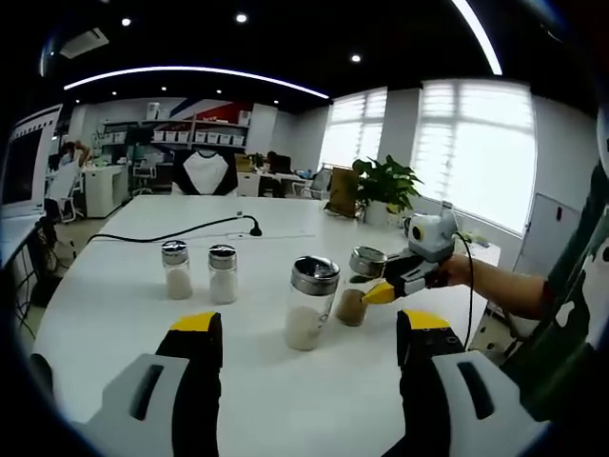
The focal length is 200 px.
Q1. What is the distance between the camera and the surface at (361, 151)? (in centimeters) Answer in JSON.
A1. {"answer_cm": 325.1}

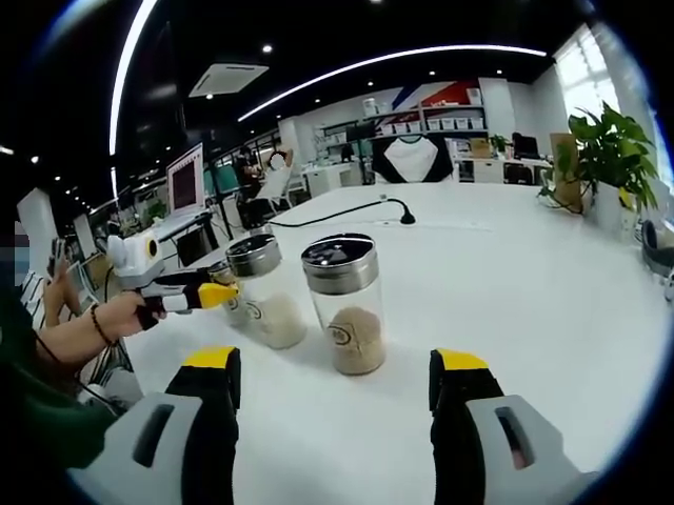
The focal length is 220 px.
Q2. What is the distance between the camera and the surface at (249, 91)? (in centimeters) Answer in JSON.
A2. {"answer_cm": 327.5}

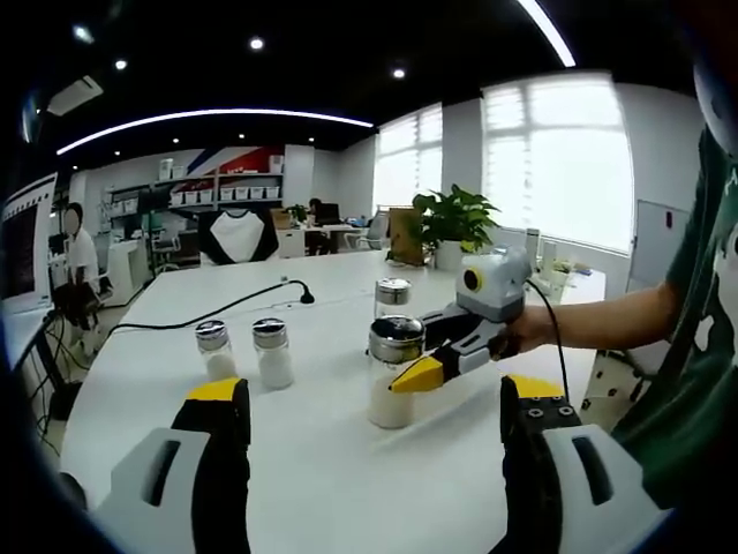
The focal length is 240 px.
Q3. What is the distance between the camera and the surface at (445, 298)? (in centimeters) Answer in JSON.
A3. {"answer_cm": 66.4}

